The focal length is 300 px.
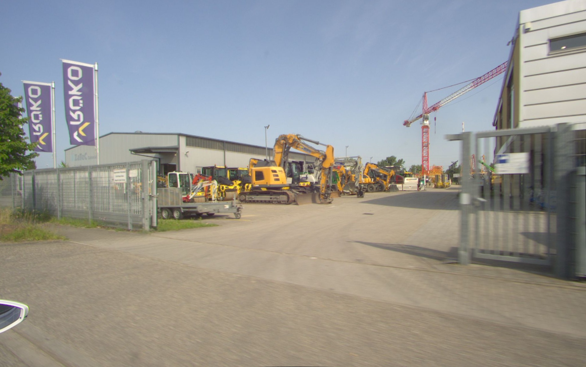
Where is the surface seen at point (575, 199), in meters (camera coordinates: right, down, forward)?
(3.91, 0.14, 4.14)

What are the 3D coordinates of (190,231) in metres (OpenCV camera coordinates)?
(-3.11, 1.25, 9.10)

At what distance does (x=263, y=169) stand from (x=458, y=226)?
13787mm

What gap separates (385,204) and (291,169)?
7.05m

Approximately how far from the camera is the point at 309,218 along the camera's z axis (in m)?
12.6

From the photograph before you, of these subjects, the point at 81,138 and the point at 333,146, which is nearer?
the point at 81,138

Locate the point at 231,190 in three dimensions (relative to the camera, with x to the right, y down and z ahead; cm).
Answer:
(-549, 11, 2661)

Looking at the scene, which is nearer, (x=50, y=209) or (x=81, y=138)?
(x=81, y=138)

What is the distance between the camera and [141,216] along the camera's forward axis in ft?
30.8

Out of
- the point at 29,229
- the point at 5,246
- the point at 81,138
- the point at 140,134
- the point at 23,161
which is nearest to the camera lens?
the point at 5,246

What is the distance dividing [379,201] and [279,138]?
8.66 m

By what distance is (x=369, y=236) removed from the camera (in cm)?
826

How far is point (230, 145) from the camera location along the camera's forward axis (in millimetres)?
48586

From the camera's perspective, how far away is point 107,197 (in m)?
10.6

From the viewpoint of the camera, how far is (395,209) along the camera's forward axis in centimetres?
1619

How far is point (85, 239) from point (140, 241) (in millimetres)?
1638

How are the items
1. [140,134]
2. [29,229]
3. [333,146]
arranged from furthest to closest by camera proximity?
[140,134], [333,146], [29,229]

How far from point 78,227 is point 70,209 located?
6.67 feet

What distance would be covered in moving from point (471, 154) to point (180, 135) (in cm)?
4030

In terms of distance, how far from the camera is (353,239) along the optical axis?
7832 mm

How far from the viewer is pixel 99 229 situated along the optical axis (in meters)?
9.71

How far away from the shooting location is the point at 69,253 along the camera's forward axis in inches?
258
